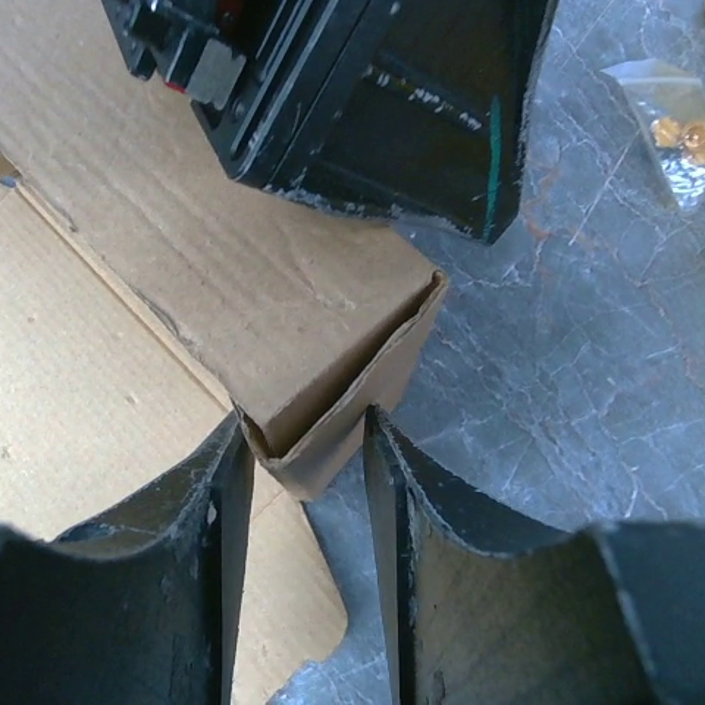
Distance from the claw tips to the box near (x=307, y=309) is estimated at 4.5cm.
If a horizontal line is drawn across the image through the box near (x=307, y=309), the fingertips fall below it.
